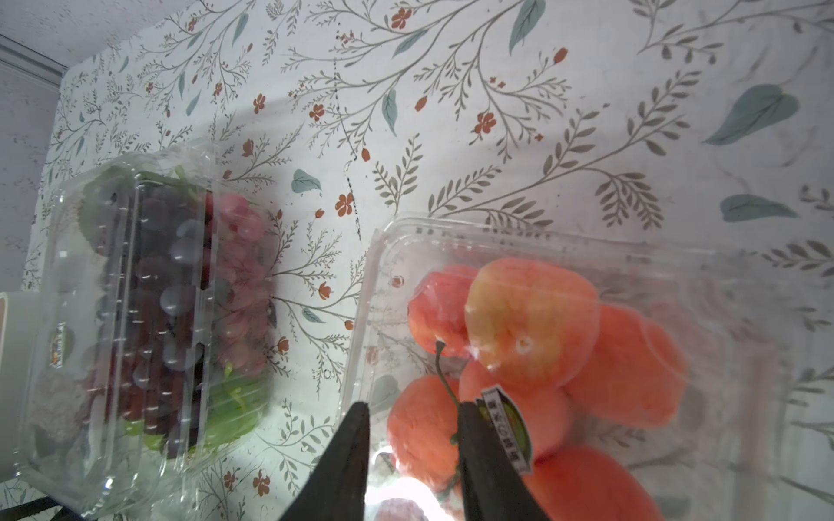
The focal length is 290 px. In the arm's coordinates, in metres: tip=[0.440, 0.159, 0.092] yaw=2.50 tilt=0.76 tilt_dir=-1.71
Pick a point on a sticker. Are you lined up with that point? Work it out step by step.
Sticker: pixel (499, 411)
Going straight down, the gripper lands at: (449, 394)
Error right in the image ≈ 0.025 m
Error up in the image ≈ 0.003 m
Image right, in the arm's axes = (cos(yaw), sin(yaw)) = (cos(2.50), sin(2.50)) = (-0.801, 0.598)
Image up, in the arm's axes = (-sin(yaw), cos(yaw)) = (-0.598, -0.801)
Move = error right * image right + error up * image up = 0.025 * (-0.801, 0.598) + 0.003 * (-0.598, -0.801) = (-0.022, 0.013) m
Target = tip + move = (0.440, 0.159) + (-0.022, 0.013) = (0.418, 0.172) m
Distance to move = sqrt((-0.022)^2 + 0.013^2) = 0.026 m
Lined up (within 0.02 m)? 0.026 >= 0.02, so no
